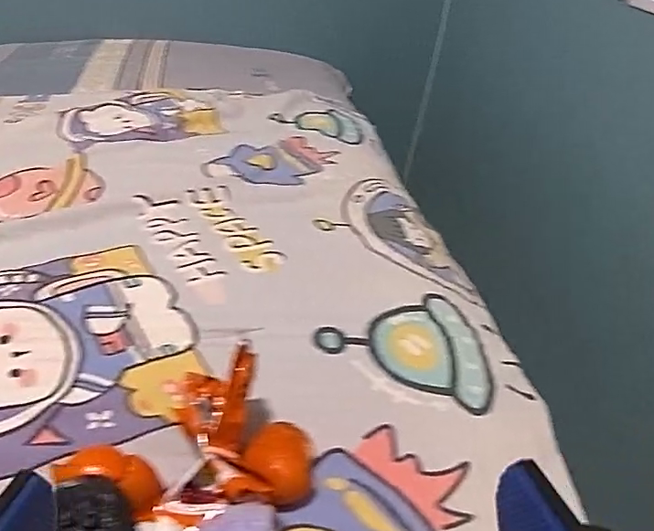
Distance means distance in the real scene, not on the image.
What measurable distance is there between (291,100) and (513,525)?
3.335 feet

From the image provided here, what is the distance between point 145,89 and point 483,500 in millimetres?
970

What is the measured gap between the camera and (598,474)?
81.0 cm

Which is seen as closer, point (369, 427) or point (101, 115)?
point (369, 427)

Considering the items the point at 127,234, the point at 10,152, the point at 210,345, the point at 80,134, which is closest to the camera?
the point at 210,345

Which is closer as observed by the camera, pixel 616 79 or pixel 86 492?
pixel 86 492

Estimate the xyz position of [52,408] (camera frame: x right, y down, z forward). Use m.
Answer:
(-0.201, 0.104, 0.369)

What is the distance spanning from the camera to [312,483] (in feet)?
1.192

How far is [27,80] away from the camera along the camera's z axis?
1.044 meters

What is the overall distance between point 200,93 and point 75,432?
2.588 feet

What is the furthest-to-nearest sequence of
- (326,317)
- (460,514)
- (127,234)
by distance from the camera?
(127,234)
(326,317)
(460,514)

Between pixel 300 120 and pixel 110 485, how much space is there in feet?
2.582

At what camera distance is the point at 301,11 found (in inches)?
59.86

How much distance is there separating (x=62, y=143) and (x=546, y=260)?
0.889 m

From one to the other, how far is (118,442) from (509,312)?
3.219 feet

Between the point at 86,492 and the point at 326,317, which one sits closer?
the point at 86,492

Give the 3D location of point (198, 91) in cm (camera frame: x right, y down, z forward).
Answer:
(-23.9, -33.4, 101.6)

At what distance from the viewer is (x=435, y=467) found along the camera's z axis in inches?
15.36

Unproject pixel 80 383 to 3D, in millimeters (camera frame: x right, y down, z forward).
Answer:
(-190, 89, 396)

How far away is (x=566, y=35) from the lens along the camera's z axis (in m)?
0.990

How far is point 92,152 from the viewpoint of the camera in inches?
29.10

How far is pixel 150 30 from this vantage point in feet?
4.840

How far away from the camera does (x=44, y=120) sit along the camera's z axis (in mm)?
829
